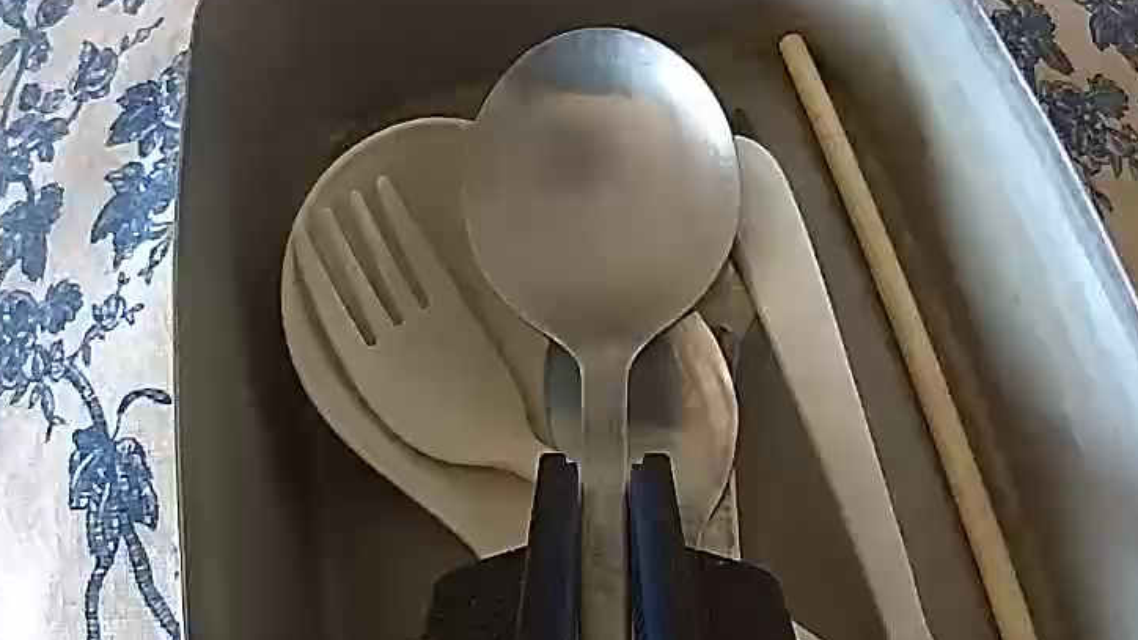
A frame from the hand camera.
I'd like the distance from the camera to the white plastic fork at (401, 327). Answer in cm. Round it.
Estimated at 15 cm.
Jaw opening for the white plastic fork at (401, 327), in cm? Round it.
It measures about 2 cm.
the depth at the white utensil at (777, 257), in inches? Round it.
It's roughly 6 in from the lens.
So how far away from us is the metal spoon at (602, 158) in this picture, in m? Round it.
Estimated at 0.15 m.
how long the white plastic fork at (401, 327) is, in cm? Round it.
It comes to about 5 cm.
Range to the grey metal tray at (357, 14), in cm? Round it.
Looks like 17 cm.
